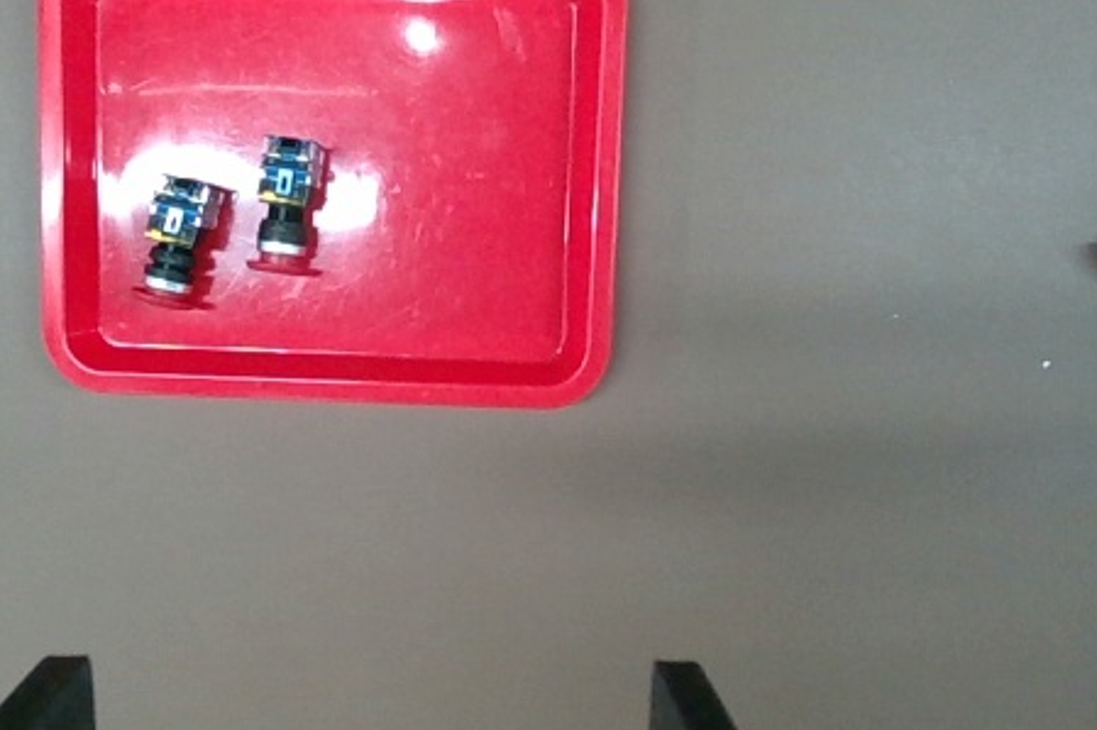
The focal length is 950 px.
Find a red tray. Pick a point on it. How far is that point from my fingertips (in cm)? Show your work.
Where the fingertips would meet: at (373, 717), depth ≈ 16.4 cm
Red tray: at (450, 62), depth ≈ 55.9 cm
Ahead = object depth - fingertip depth = 55.9 - 16.4 = 39.5 cm
Right of the fingertips ≈ 2.1 cm
Down from the fingertips ≈ -23.8 cm
Distance = √(ahead² + right² + down²) = √(39.5² + 2.1² + (-23.8)²) = 46.2 cm
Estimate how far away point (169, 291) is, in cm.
55.2
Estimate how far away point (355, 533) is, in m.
0.595
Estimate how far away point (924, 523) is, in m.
0.581
